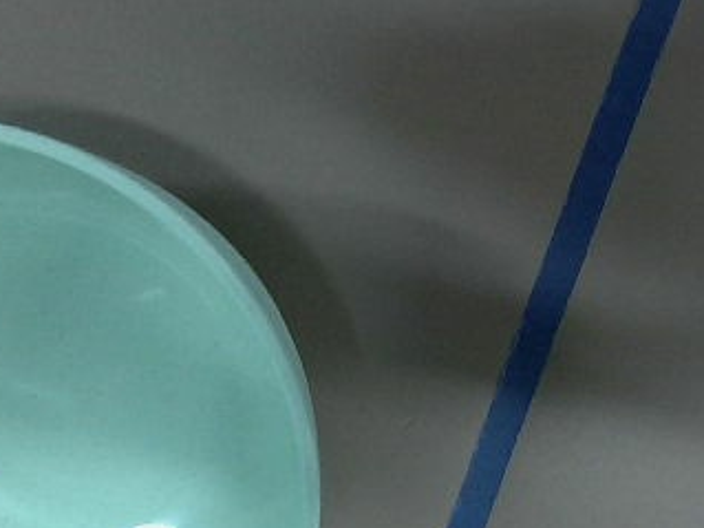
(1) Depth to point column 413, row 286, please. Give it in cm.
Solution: Roughly 26.1 cm from the viewpoint.
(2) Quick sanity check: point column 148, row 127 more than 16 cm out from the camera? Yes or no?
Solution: Yes
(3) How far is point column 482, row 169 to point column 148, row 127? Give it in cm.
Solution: They're about 8.4 cm apart.
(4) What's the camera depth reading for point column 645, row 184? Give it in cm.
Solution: About 24.9 cm from the camera.
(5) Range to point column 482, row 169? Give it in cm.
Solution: The depth is 25.4 cm.
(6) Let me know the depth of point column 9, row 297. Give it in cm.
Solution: I'd say 26.5 cm.
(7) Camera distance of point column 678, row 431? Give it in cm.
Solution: 25.7 cm.
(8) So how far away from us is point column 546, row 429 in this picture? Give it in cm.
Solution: 26.2 cm, roughly.
